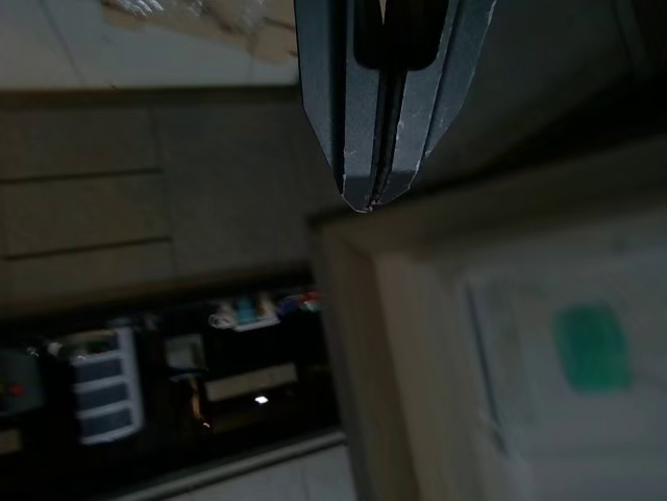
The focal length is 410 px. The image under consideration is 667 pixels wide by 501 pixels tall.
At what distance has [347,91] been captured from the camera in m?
0.067

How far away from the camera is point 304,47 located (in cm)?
6.3

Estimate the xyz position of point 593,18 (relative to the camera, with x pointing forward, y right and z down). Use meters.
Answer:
(0.442, 0.276, -0.253)

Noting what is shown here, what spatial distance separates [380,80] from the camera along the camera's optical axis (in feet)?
0.221

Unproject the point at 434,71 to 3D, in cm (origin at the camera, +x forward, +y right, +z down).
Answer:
(6.6, 1.6, -2.9)

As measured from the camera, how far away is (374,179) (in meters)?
0.086

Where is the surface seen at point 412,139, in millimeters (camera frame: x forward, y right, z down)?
(77, 14, -22)

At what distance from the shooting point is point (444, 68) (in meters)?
0.066

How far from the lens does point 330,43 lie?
0.063 metres

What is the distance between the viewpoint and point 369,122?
7.3 centimetres

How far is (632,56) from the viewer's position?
0.413 meters

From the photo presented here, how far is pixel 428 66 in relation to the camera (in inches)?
2.57
